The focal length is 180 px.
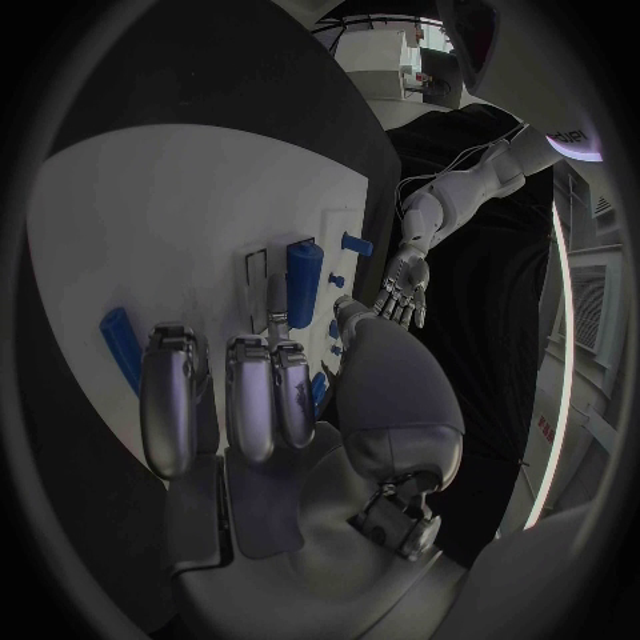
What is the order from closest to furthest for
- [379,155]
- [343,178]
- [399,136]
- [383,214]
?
1. [343,178]
2. [379,155]
3. [383,214]
4. [399,136]

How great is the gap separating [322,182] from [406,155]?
130.5cm

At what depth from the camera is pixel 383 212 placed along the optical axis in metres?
0.432

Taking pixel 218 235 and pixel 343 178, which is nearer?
pixel 218 235

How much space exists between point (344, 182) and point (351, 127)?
64 millimetres

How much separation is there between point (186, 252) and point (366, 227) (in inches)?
12.86

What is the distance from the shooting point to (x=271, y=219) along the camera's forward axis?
5.02 inches

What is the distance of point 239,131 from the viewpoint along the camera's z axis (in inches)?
3.16

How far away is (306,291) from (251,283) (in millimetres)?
47

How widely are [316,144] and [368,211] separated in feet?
0.704

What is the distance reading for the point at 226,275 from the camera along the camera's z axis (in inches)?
4.29

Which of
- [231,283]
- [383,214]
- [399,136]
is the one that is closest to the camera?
[231,283]

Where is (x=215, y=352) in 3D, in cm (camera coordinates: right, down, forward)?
(-7.3, 2.0, 11.8)

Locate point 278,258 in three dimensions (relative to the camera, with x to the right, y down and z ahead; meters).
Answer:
(-0.028, -0.037, 0.133)

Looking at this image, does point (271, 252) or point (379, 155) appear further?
point (379, 155)

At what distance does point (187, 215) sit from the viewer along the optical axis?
75 millimetres

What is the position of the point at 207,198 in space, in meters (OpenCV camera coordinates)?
(-0.060, -0.054, 0.081)

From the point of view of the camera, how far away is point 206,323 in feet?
0.346

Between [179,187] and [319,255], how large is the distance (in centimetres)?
10.6

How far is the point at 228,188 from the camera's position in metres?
0.090

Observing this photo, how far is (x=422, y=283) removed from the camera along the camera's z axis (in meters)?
0.310

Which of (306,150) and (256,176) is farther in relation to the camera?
(306,150)

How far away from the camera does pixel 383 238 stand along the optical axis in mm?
506
